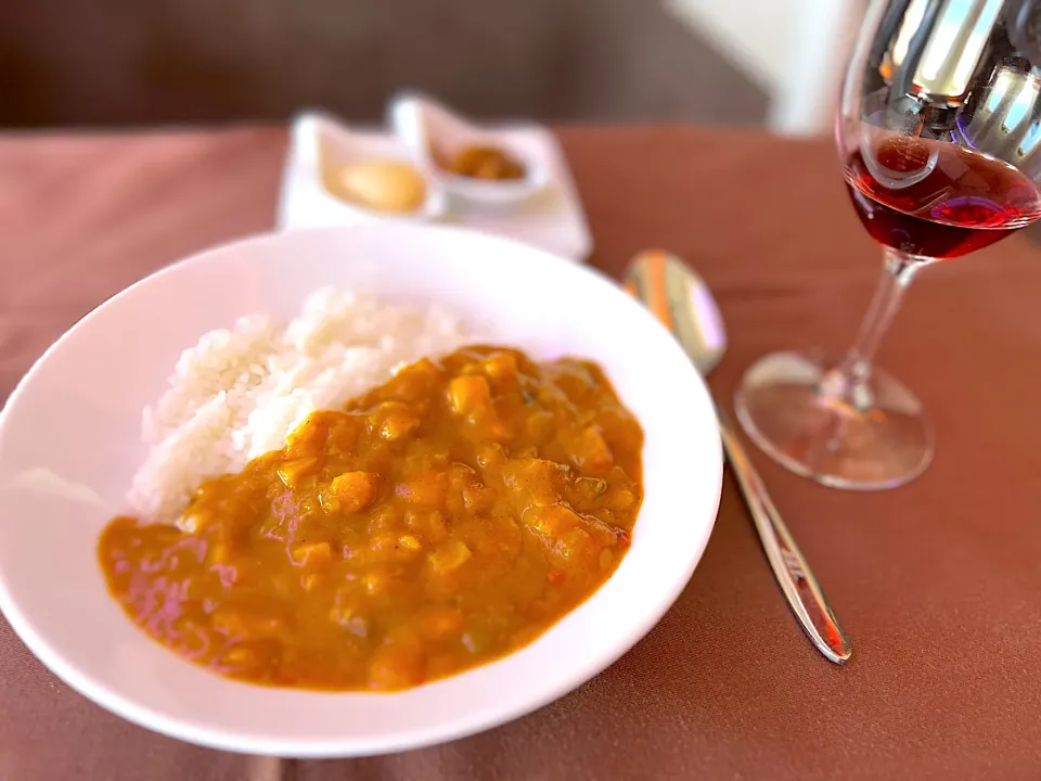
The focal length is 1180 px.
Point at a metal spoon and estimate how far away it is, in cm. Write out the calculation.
Position in the image: (707, 353)
Endpoints: (652, 252), (837, 662)
Apparent size = √((837 − 652)² + (662 − 252)²) = 450 px
Real size ≈ 18.0 cm
Distance = focal length × real size / apparent size = 1180 × 18.0 / 450 = 47.2 cm
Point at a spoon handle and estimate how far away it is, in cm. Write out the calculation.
Position in the image: (785, 553)
Endpoints: (716, 408), (839, 662)
Apparent size = √((839 − 716)² + (662 − 408)²) = 282 px
Real size ≈ 9.3 cm
Distance = focal length × real size / apparent size = 1180 × 9.3 / 282 = 38.9 cm
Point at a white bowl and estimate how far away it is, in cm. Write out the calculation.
Position in the image: (459, 136)
Endpoints: (388, 111), (542, 190)
Apparent size = √((542 − 388)² + (190 − 111)²) = 173 px
Real size ≈ 8.4 cm
Distance = focal length × real size / apparent size = 1180 × 8.4 / 173 = 57.3 cm
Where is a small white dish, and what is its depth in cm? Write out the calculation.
Position in the image: (512, 222)
Endpoints: (282, 177), (583, 212)
Apparent size = √((583 − 282)² + (212 − 177)²) = 303 px
Real size ≈ 13.9 cm
Distance = focal length × real size / apparent size = 1180 × 13.9 / 303 = 54.1 cm
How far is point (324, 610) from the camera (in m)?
0.34
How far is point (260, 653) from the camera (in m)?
0.33
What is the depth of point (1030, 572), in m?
0.40
